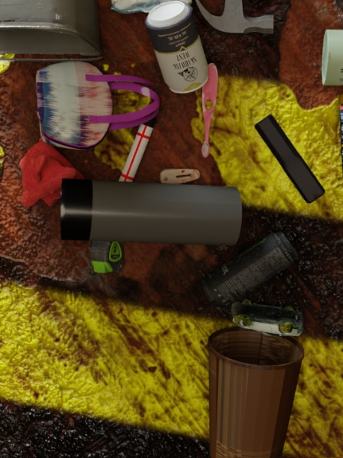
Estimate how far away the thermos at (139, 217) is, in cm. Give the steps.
Opposite edges: (60, 209), (242, 217)
Actual size across the line of sight ≈ 24.8 cm
Apparent size = √((242 − 60)² + (217 − 209)²) = 182 px
Focal length ≈ 730 px
Distance = focal length × actual size / apparent size = 730 × 24.8 / 182 = 99.5 cm
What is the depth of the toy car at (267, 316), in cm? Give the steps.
Opposite edges: (230, 312), (303, 324)
Actual size across the line of sight ≈ 10.5 cm
Apparent size = √((303 − 230)² + (324 − 312)²) = 74 px
Distance = focal length × actual size / apparent size = 730 × 10.5 / 74 = 103.6 cm
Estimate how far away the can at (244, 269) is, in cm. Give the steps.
Opposite edges: (208, 298), (291, 243)
Actual size across the line of sight ≈ 14.0 cm
Apparent size = √((291 − 208)² + (298 − 243)²) = 100 px
Distance = focal length × actual size / apparent size = 730 × 14.0 / 100 = 102.2 cm
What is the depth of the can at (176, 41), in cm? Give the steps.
Opposite edges: (163, 2), (193, 91)
Actual size across the line of sight ≈ 12.8 cm
Apparent size = √((193 − 163)² + (91 − 2)²) = 94 px
Distance = focal length × actual size / apparent size = 730 × 12.8 / 94 = 99.4 cm
